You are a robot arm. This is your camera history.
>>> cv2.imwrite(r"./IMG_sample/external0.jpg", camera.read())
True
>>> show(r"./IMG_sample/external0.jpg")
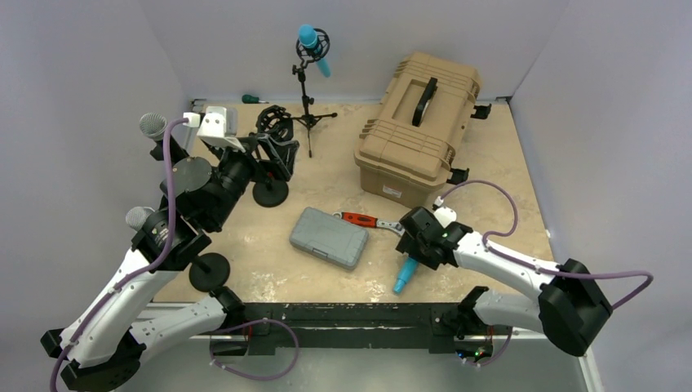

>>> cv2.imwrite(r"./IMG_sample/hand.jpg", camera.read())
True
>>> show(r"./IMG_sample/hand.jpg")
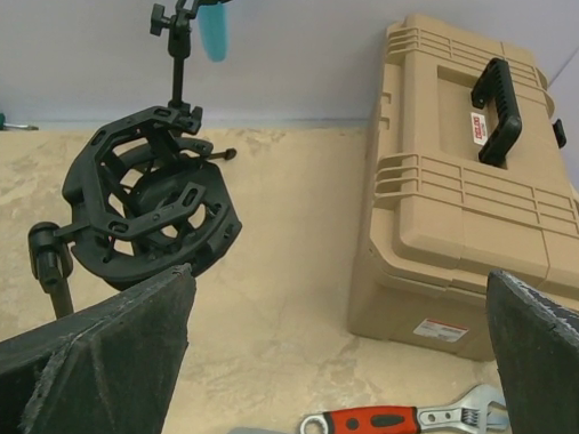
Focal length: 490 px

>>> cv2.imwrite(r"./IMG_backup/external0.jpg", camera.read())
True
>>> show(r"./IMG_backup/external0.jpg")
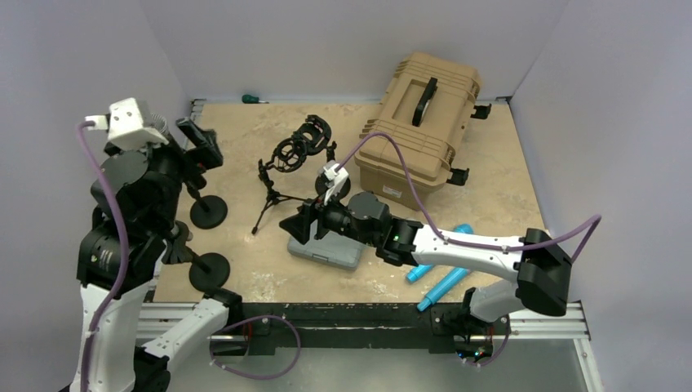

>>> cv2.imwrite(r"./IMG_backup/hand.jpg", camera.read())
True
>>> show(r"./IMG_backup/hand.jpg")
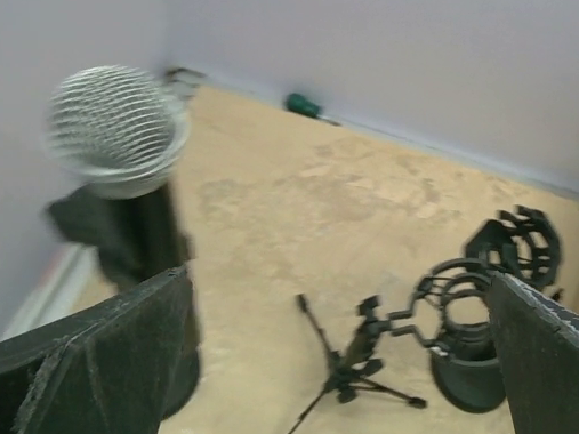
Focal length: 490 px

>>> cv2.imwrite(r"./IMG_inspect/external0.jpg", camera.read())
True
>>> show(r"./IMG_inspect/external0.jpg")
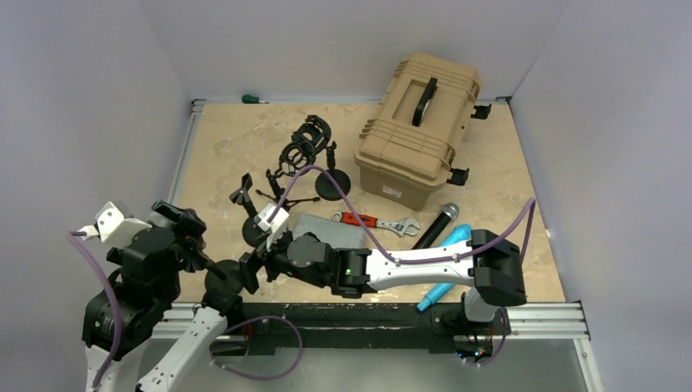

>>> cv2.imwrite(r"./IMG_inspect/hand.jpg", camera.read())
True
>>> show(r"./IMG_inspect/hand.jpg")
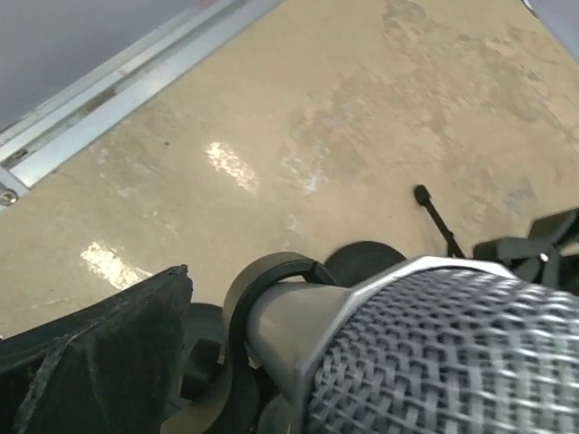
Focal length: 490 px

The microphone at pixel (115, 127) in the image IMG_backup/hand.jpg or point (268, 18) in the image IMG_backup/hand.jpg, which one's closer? The microphone at pixel (115, 127) in the image IMG_backup/hand.jpg
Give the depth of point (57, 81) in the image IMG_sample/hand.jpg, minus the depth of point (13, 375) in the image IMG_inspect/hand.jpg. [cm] 60.1 centimetres
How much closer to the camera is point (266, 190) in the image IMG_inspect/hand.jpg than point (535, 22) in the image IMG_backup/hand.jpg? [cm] 13.0 centimetres
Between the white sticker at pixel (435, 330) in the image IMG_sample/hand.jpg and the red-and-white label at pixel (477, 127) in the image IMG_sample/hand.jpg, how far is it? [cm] ~25.0 centimetres
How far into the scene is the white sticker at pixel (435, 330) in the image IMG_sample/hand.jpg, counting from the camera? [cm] ~55.2 centimetres
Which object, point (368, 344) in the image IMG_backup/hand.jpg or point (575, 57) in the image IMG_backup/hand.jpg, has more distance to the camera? Point (575, 57) in the image IMG_backup/hand.jpg
